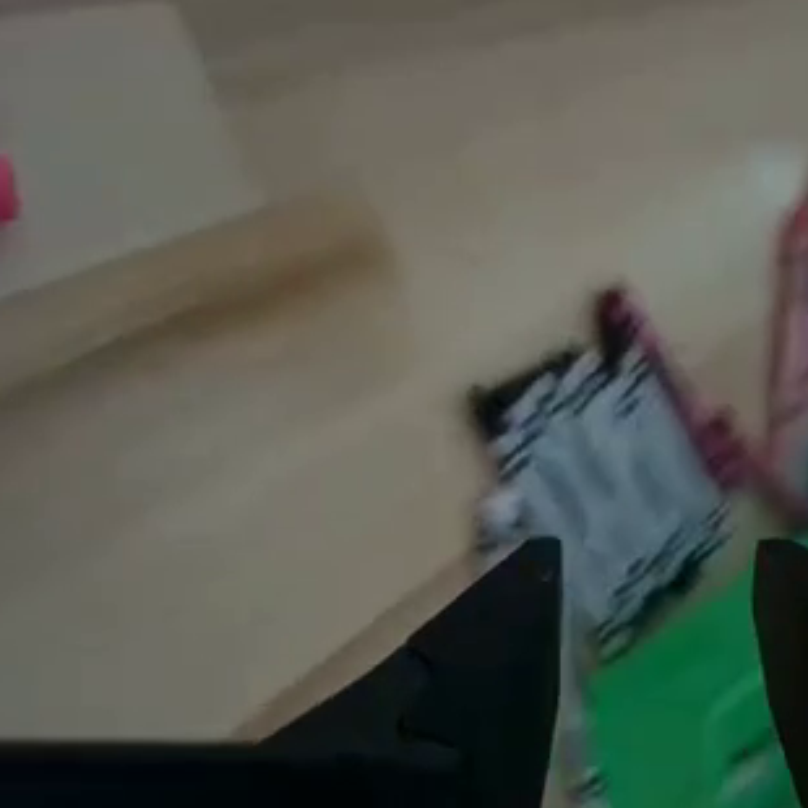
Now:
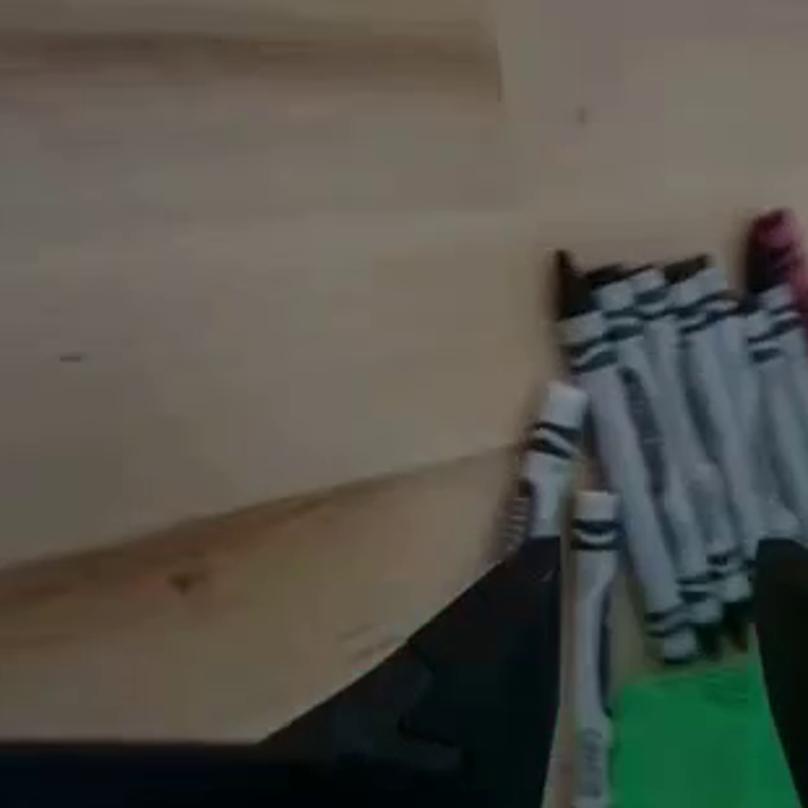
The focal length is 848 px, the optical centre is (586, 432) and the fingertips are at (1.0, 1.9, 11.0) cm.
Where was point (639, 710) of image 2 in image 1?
[606, 699]
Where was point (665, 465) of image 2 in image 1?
[585, 517]
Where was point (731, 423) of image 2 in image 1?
[619, 467]
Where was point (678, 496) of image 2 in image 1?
[599, 537]
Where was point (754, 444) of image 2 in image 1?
[637, 476]
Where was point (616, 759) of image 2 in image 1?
[595, 737]
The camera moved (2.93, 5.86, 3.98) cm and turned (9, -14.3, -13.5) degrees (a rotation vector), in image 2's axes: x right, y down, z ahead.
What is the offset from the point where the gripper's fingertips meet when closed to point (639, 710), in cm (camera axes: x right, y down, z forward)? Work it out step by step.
Match in image 1: (606, 699)
Lens distortion: small
Corrected for the turn = (606, 699) rotated by (-9, 14.3, 13.5) degrees = (743, 888)
Shift in y = 888 - 710 = 178 px
Pixels from centre = 888 - 432 = 456 px
Depth = (focal length * move down - pixels from centre * move ahead) / shift = (848 * 5.86 - 456 * 3.98) / 178 = (4969.28 - 1814.88) / 178 = 3154.4 / 178 = 17.7 cm
Right of the camera = (x - centre x) * depth / focal length = (639 - 586) * 17.7 / 848 = 1.1 cm
Down from the camera = (y - centre y) * depth / focal length = (710 - 432) * 17.7 / 848 = 5.8 cm
Offset = (right, down, depth) - fingertips = (1.1, 5.8, 17.7) - (1.0, 1.9, 11.0) = (0.1, 3.9, 6.7) cm
Between the fingers? no
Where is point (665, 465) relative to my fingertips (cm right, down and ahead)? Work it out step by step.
Match in image 1: (585, 517)
Lens distortion: small
Corrected for the turn = (585, 517) rotated by (-9, 14.3, 13.5) degrees = (765, 682)
Shift in y = 682 - 465 = 217 px
Pixels from centre = 682 - 432 = 250 px
Depth = (focal length * move down - pixels from centre * move ahead) / shift = (848 * 5.86 - 250 * 3.98) / 217 = (4969.28 - 995) / 217 = 3974.28 / 217 = 18.3 cm
Right of the camera = (x - centre x) * depth / focal length = (665 - 586) * 18.3 / 848 = 1.7 cm
Down from the camera = (y - centre y) * depth / focal length = (465 - 432) * 18.3 / 848 = 0.7 cm
Offset = (right, down, depth) - fingertips = (1.7, 0.7, 18.3) - (1.0, 1.9, 11.0) = (0.7, -1.2, 7.3) cm
Between the fingers? no
